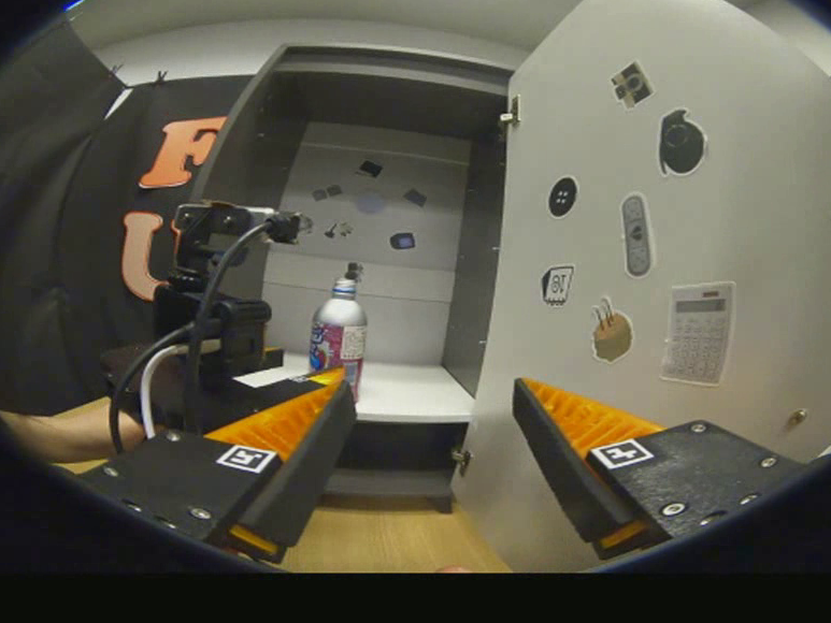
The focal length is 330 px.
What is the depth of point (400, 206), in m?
0.68
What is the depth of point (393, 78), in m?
0.41
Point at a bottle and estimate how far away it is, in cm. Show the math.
Pixel: (339, 336)
Edges: (313, 325), (366, 330)
Apparent size = sqrt((366 - 313)^2 + (330 - 325)^2) = 53 px
Physical size ≈ 6.9 cm
Depth = focal length * physical size / apparent size = 330 * 6.9 / 53 = 43.0 cm
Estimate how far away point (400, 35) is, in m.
1.10
